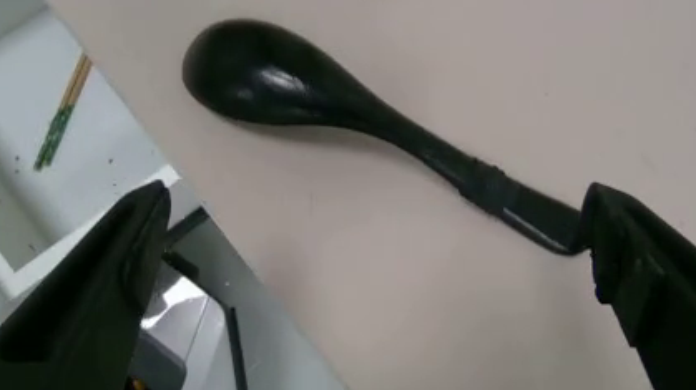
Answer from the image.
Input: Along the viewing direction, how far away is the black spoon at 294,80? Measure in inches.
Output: About 7.2 inches
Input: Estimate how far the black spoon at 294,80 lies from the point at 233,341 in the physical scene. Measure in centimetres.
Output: About 57.4 centimetres
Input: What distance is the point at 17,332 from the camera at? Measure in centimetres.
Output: About 7.6 centimetres
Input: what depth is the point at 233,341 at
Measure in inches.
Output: About 27.2 inches
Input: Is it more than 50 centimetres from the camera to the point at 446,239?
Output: No
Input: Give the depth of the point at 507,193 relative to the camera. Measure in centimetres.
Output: About 19.8 centimetres
